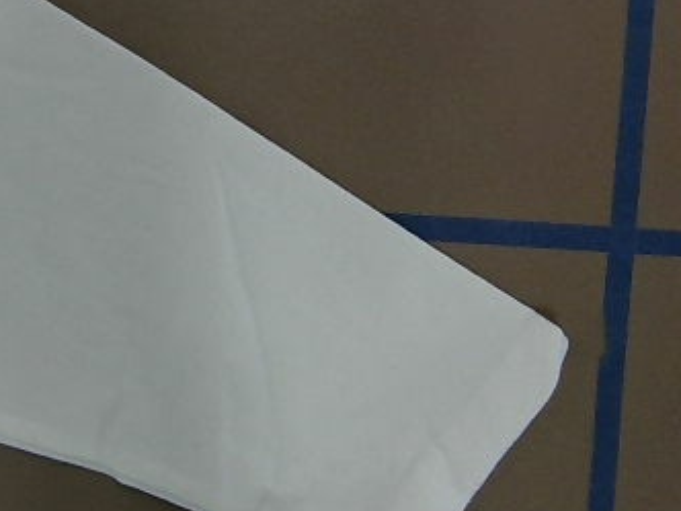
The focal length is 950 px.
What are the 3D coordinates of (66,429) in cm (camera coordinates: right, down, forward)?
(-10.6, 6.8, 36.4)

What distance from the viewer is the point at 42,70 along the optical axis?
352 mm

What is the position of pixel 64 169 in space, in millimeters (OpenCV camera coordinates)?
(-106, -33, 356)

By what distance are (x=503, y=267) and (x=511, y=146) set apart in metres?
0.05

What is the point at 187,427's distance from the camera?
36.8 centimetres

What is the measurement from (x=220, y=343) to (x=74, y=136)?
9.8cm

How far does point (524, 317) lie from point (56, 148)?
0.627ft

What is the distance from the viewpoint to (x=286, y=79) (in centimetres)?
36.2

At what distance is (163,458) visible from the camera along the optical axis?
368 millimetres

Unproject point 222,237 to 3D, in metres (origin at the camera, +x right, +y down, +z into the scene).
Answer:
(-0.045, -0.007, 0.363)

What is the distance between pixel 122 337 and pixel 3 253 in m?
0.06

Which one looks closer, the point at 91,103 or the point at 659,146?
the point at 91,103

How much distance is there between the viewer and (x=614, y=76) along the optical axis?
14.72 inches

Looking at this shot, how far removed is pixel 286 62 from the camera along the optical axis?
361 mm

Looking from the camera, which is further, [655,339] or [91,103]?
[655,339]

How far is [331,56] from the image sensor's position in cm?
36.3

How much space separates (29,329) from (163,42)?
4.83 inches

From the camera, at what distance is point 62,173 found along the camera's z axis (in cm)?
35.6

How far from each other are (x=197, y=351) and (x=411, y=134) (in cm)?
11.7

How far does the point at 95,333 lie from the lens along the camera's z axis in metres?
0.36

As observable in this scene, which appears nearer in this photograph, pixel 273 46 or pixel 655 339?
pixel 273 46
